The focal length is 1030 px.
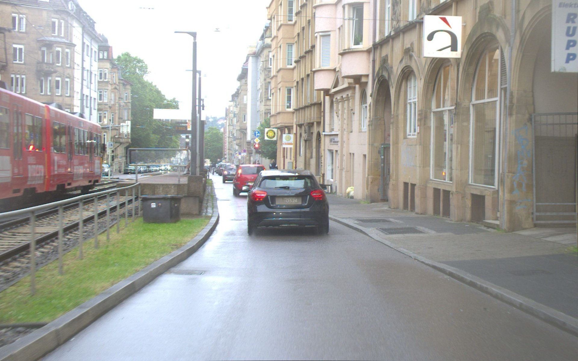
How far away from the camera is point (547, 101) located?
20.6 meters

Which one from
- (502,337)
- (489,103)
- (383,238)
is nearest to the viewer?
(502,337)

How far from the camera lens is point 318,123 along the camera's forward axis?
61471 millimetres

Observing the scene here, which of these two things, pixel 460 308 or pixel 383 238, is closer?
pixel 460 308

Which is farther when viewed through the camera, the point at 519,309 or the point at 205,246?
the point at 205,246

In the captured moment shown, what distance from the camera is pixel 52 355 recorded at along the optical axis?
806cm

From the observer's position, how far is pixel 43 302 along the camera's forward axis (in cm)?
1059

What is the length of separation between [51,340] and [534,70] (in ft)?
46.6

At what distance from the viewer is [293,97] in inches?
3006

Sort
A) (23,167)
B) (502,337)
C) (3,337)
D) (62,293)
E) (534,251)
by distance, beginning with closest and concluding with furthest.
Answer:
1. (3,337)
2. (502,337)
3. (62,293)
4. (534,251)
5. (23,167)

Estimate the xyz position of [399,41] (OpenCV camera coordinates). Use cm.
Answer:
(380, -454, 3473)

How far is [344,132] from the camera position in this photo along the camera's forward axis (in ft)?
162

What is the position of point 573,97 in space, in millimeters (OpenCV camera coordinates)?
(5717, -1569, 20577)

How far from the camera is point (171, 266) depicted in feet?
46.9

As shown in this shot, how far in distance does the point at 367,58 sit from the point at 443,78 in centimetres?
1160

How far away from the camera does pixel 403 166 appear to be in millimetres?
33646

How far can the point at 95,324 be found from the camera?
9494 millimetres

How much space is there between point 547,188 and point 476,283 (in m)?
7.93

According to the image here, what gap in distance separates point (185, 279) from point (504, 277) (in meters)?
4.17

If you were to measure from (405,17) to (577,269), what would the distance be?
20.6 metres

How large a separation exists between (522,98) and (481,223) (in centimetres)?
472

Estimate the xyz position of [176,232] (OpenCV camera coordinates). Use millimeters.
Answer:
(-2296, 1162, 21493)

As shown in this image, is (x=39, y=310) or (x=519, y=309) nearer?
(x=39, y=310)
